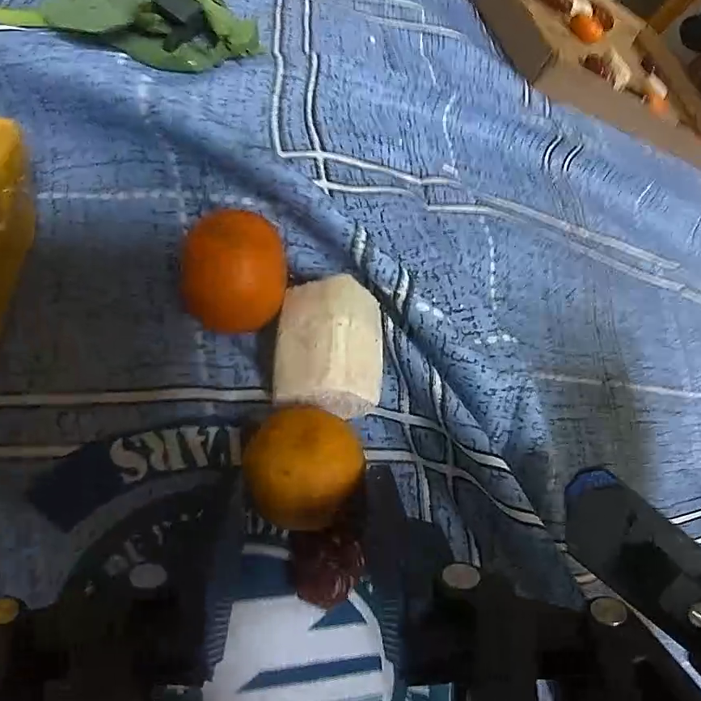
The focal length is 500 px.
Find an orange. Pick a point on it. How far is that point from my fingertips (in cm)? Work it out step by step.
Where the fingertips would meet: pixel (301, 482), depth ≈ 13.1 cm
Orange: pixel (232, 254), depth ≈ 12.8 cm
Ahead = object depth - fingertip depth = 12.8 - 13.1 = -0.3 cm
Right of the fingertips ≈ -1.8 cm
Down from the fingertips ≈ -6.1 cm
Total distance = sqrt(ahead^2 + right^2 + down^2) = sqrt((-0.3)^2 + (-1.8)^2 + (-6.1)^2) = 6.4 cm
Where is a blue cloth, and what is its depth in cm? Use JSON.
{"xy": [582, 297], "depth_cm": 21.2}
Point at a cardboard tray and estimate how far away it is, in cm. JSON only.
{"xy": [533, 35], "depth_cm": 24.7}
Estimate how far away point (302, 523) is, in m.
0.122
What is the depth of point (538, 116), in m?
0.248
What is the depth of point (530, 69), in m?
0.257
